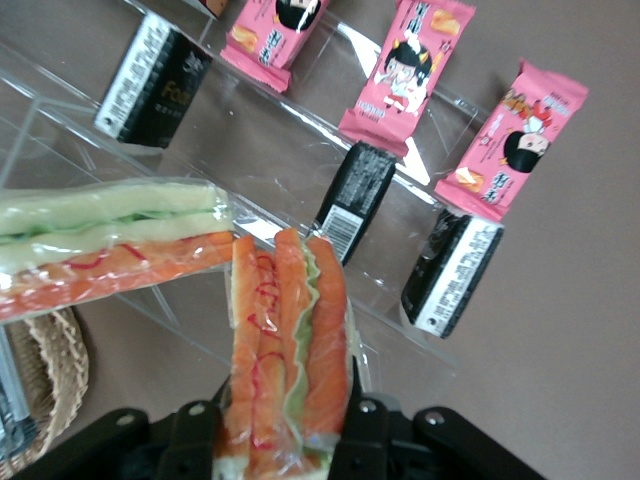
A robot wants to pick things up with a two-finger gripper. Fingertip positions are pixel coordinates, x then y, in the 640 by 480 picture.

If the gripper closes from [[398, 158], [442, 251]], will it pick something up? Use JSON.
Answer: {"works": false, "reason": "finger_hits_object"}

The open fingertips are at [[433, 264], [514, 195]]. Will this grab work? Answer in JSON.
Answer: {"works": false, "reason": "finger_hits_object"}

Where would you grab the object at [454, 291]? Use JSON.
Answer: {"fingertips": [[411, 227], [498, 258]]}

